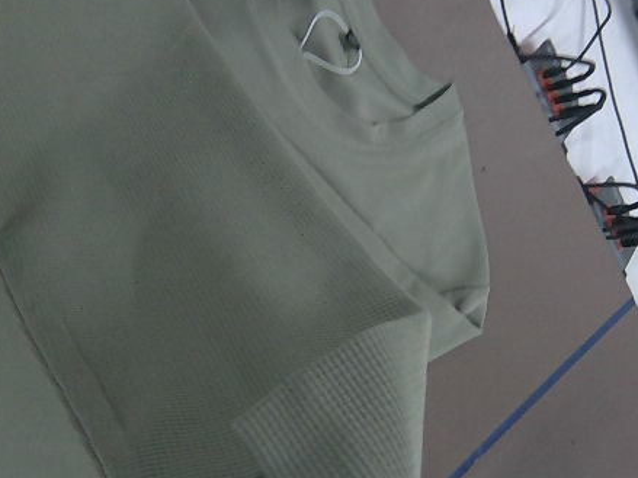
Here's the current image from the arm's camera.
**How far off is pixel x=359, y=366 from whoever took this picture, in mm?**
182 mm

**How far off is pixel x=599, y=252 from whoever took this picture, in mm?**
628 mm

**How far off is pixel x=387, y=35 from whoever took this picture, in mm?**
504 mm

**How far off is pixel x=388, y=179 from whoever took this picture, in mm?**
521 mm

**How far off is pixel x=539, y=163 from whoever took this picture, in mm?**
583 mm

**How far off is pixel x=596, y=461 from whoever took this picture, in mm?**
666 mm

